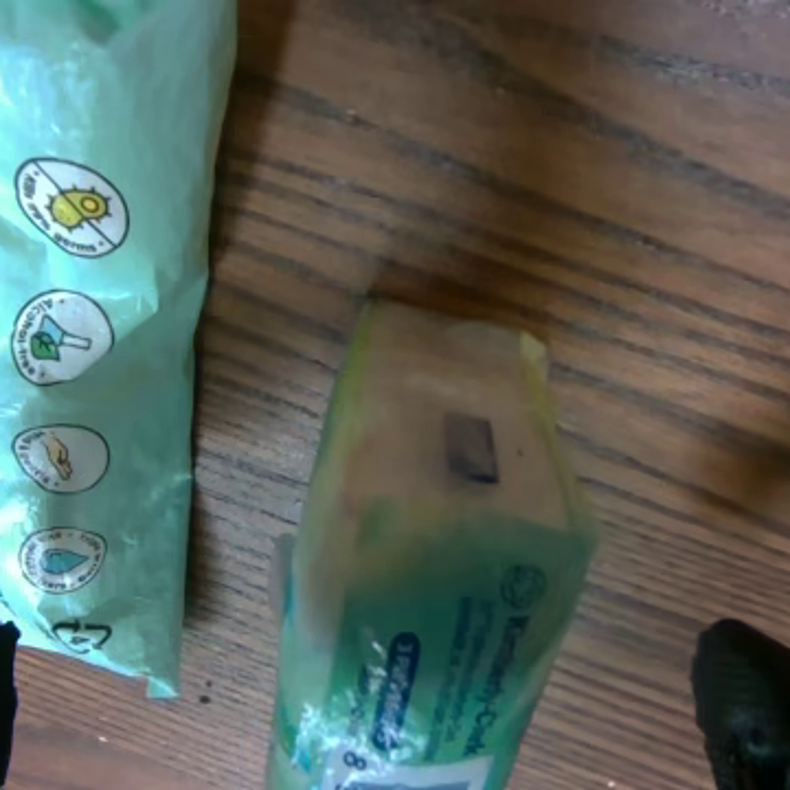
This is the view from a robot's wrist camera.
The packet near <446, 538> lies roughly 4.2 centimeters from the fingertips.
